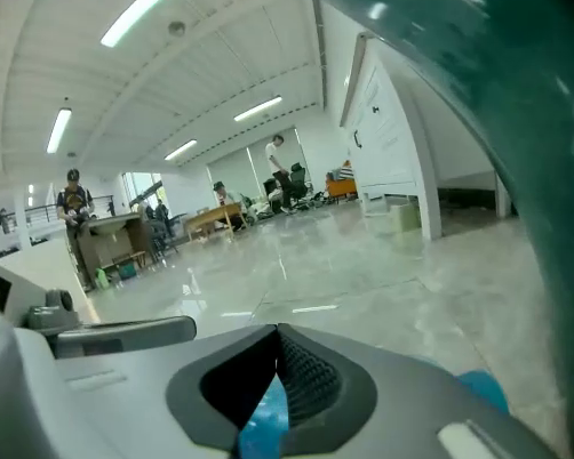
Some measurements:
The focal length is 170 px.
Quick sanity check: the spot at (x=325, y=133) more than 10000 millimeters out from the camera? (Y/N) N
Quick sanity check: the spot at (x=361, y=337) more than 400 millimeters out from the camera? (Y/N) N
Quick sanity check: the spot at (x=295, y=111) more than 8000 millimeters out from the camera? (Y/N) N
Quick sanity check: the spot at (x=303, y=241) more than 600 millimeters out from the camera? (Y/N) Y
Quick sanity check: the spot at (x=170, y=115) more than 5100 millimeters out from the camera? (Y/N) N
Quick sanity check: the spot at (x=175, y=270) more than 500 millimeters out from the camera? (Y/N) Y
